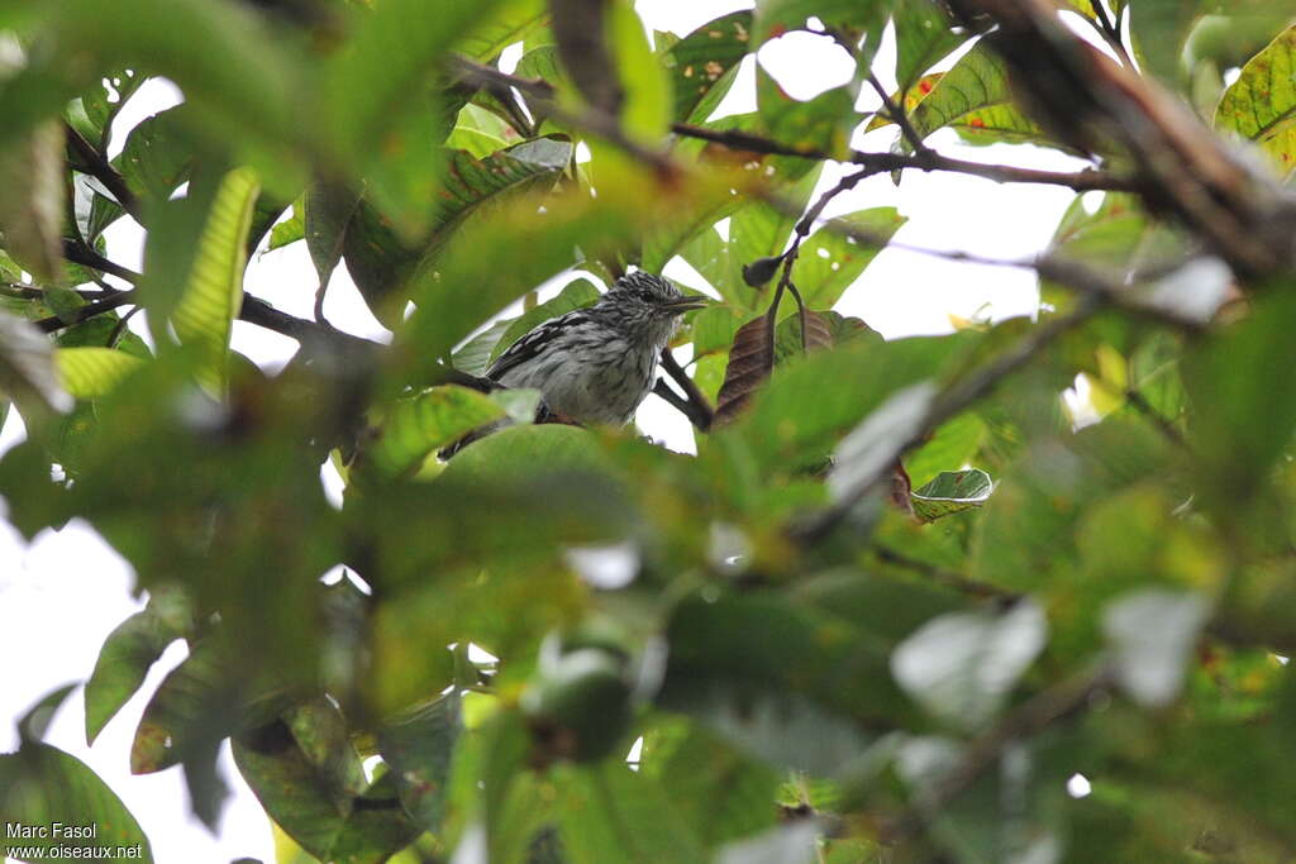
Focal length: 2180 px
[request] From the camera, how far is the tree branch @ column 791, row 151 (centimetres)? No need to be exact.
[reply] approximately 88 cm
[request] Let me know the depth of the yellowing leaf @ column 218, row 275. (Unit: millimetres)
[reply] approximately 726 mm
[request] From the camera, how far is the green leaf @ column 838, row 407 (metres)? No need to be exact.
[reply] approximately 0.69 m
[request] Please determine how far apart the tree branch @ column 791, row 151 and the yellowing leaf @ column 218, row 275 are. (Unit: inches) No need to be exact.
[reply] approximately 10 in
